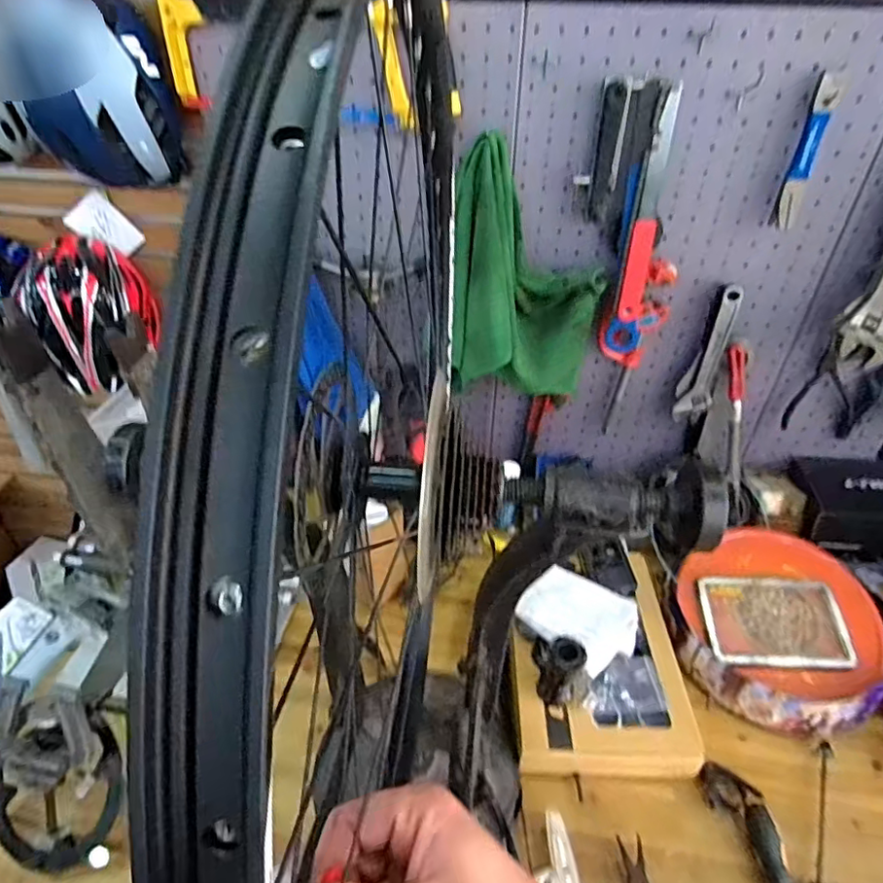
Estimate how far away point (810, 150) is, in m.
0.686
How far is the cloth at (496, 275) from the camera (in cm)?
82.2
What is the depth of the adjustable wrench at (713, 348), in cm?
87.7
